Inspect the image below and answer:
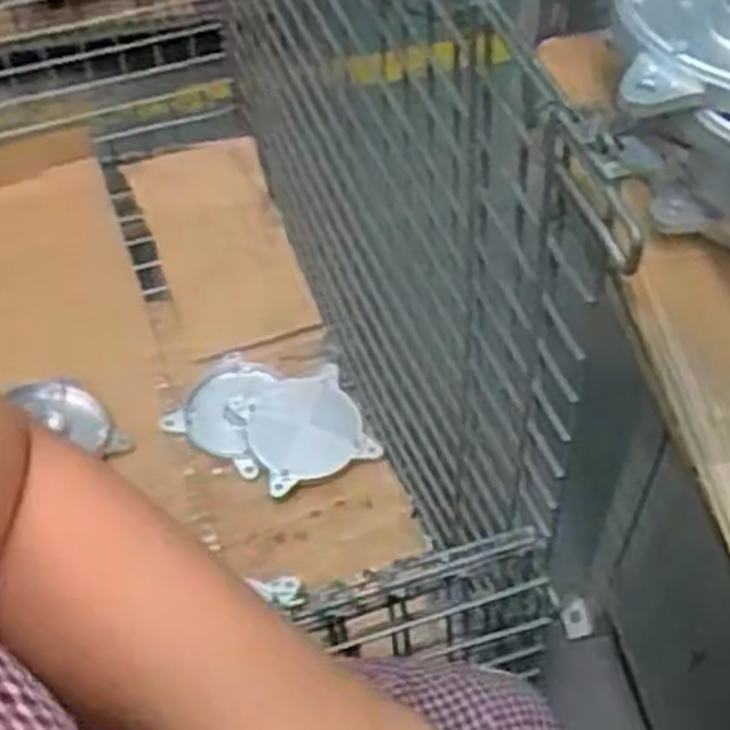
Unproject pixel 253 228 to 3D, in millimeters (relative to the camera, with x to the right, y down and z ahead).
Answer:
(-165, -203, 1535)

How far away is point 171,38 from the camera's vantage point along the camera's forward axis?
146.3 centimetres

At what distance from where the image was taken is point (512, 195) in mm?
635

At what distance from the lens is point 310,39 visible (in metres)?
1.047

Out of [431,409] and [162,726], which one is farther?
[431,409]

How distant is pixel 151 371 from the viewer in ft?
4.480

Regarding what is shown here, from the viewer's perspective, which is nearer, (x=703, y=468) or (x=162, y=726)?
(x=162, y=726)

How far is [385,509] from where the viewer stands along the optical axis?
47.42 inches

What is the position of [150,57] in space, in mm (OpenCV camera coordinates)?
(-298, -429, 1446)

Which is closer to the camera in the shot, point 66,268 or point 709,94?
point 709,94

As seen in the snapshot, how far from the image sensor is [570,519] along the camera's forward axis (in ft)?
4.115

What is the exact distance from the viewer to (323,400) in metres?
1.270

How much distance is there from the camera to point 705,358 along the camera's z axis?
0.521m

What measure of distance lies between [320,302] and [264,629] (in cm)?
109.1

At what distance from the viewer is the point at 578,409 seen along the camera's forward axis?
1.199m

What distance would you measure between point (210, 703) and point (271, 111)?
1.180 m

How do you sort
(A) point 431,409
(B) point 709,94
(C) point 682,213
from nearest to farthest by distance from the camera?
(B) point 709,94, (C) point 682,213, (A) point 431,409

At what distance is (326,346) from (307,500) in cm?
22.4

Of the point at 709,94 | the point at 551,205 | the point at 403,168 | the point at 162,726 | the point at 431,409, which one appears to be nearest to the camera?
the point at 162,726

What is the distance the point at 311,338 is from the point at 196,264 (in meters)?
0.303

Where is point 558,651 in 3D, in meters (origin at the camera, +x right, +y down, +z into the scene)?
(0.232, 0.343, 1.225)

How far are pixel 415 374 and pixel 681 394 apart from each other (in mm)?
549

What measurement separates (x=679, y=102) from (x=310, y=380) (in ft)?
2.797
